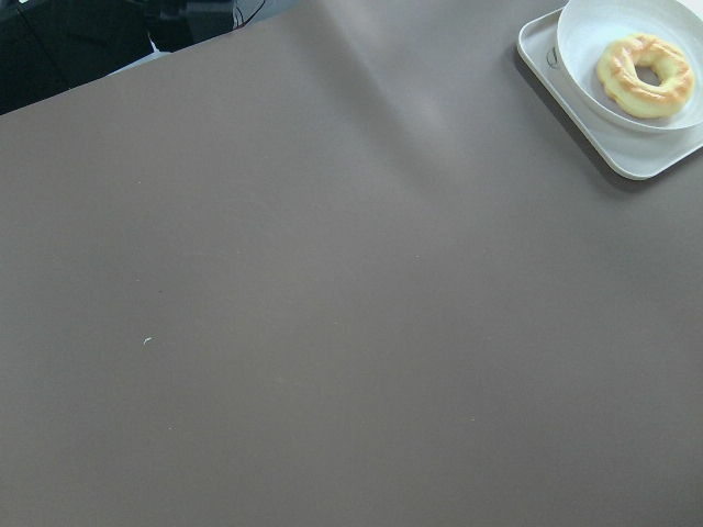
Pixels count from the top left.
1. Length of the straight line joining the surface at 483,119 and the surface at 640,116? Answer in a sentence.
As the crow flies, the surface at 483,119 to the surface at 640,116 is 170 mm.
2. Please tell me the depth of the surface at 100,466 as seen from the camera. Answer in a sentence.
In camera coordinates, the surface at 100,466 has a depth of 401 mm.
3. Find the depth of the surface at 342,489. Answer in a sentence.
From the viewpoint of this photo, the surface at 342,489 is 412 mm away.
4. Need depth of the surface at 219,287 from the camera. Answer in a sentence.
The scene depth at the surface at 219,287 is 457 mm.
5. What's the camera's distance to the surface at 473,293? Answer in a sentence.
Measured from the camera, the surface at 473,293 is 478 mm away.
